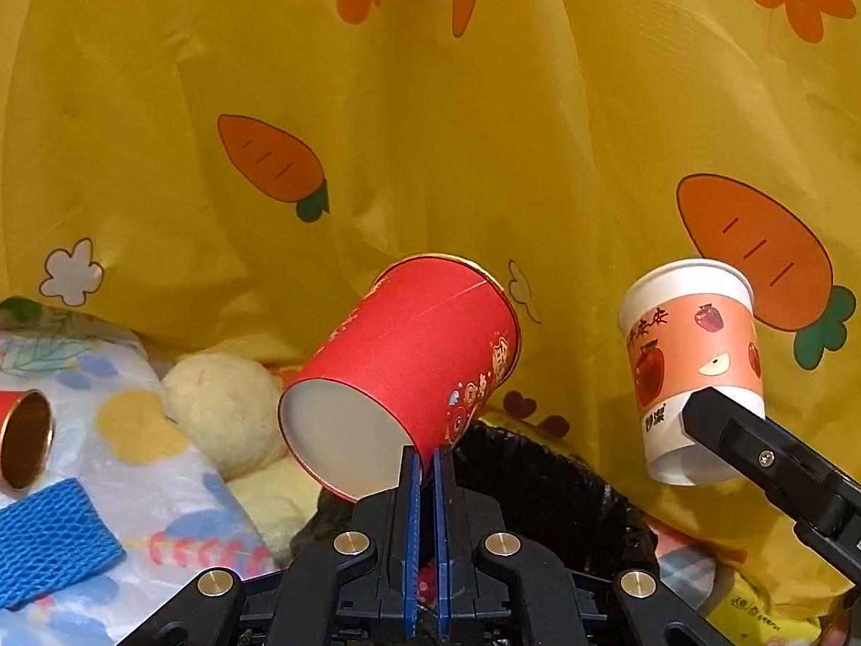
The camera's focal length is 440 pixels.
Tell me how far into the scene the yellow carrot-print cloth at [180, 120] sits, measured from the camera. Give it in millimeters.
about 345 millimeters

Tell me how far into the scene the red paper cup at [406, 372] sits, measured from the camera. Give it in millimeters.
about 126 millimeters

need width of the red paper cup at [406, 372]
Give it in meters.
about 0.052 meters

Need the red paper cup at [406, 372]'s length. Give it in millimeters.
about 99 millimeters

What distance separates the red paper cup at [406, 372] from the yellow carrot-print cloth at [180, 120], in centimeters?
about 40.7 centimeters

